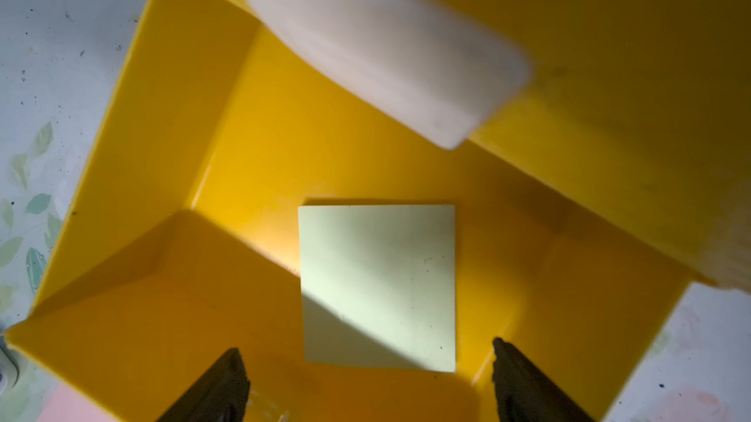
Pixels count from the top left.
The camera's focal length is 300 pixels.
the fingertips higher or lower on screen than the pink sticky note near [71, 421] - Higher.
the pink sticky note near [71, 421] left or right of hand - Left.
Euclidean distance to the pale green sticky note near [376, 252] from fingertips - 54 millimetres.
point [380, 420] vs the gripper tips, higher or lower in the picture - Lower.
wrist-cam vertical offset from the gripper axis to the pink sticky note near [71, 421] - 196 millimetres down.
